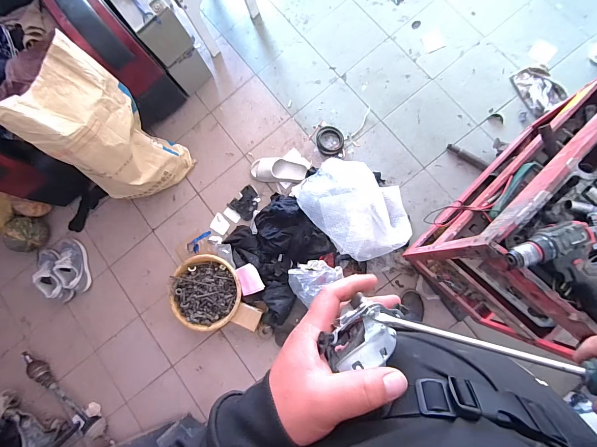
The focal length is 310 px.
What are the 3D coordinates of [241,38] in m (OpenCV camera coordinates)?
(-0.294, -0.947, 1.603)

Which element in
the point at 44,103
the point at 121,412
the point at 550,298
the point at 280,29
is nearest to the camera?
the point at 550,298

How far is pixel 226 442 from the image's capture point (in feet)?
0.796

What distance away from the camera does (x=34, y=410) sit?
4.621ft

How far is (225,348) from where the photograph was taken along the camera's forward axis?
1.408 m

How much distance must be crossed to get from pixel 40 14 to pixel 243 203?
108.4 centimetres

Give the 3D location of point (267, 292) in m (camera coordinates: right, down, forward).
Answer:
(-0.140, 0.307, 1.351)

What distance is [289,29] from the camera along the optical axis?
1.586m

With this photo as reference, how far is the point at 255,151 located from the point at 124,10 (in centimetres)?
73.1

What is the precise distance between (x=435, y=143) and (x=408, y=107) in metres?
0.210

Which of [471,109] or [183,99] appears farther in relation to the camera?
[183,99]

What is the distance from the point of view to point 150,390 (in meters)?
1.419

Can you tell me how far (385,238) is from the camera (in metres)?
1.270

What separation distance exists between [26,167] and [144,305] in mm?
789

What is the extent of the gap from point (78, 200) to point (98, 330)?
66.8 centimetres

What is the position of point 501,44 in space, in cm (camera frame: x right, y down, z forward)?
(91.0, -80.0, 141.4)

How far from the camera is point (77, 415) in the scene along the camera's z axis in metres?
1.394

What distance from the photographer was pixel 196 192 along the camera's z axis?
1528mm

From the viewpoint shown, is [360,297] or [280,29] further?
[280,29]

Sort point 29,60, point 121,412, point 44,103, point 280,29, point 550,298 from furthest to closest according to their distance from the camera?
point 280,29
point 121,412
point 29,60
point 44,103
point 550,298

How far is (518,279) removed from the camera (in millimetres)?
586

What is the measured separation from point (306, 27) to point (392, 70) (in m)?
0.489

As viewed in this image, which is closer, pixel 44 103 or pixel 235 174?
pixel 44 103
